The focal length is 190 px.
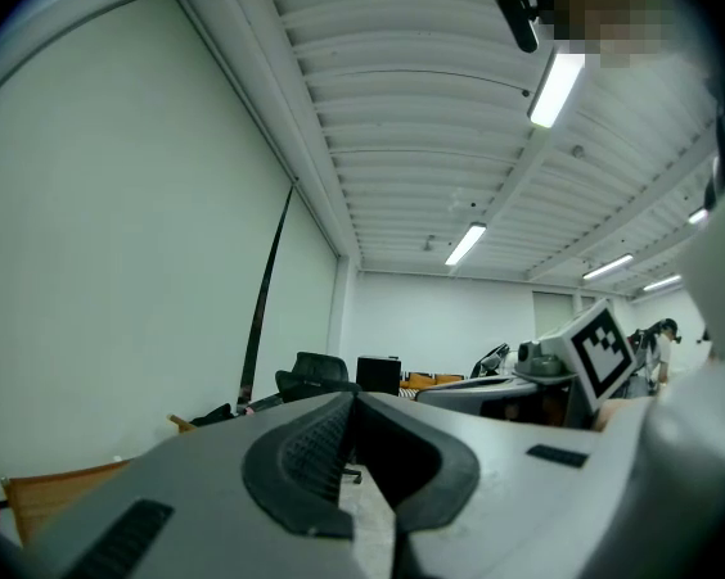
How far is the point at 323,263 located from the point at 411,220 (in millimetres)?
1425

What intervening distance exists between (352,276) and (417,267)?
1.444m

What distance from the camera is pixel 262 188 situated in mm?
1268

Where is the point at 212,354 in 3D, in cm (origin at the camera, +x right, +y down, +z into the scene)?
(-88.2, 39.0, 92.2)

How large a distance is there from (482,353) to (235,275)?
4309 millimetres

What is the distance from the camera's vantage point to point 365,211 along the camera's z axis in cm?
263.6

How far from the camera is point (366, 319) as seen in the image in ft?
12.694

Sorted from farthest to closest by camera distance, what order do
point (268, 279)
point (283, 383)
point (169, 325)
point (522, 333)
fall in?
point (522, 333) > point (268, 279) > point (283, 383) > point (169, 325)

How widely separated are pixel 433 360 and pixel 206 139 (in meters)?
4.287

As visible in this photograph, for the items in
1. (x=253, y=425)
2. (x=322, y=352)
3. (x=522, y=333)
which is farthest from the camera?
(x=522, y=333)

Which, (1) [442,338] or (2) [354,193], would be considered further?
(1) [442,338]

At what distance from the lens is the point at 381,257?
4065mm

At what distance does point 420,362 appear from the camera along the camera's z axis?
3608 millimetres

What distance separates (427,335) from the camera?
3.739 m

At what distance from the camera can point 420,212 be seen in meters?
2.516

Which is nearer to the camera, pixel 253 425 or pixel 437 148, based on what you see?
pixel 253 425

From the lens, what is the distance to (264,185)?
1281 millimetres

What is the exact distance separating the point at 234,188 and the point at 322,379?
1.284 meters

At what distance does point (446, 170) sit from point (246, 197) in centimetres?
188.8

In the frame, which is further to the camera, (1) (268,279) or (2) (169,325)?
(1) (268,279)

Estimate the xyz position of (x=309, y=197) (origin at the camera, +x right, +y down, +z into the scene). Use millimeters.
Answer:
(-580, -1033, 1979)

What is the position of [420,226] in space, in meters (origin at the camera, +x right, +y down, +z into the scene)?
(0.889, -0.951, 2.815)

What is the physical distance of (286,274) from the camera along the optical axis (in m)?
1.700
